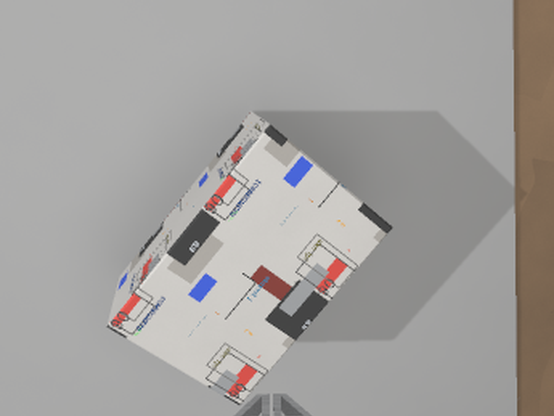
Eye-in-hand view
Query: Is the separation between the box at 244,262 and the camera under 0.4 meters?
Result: Yes.
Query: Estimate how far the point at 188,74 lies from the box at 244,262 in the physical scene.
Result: 0.084 meters.
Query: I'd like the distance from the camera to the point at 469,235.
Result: 0.262 meters.
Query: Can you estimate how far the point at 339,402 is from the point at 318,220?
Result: 0.131 meters.
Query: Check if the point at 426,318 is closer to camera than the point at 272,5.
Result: No.
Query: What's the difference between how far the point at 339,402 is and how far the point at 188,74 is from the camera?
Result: 0.060 meters.
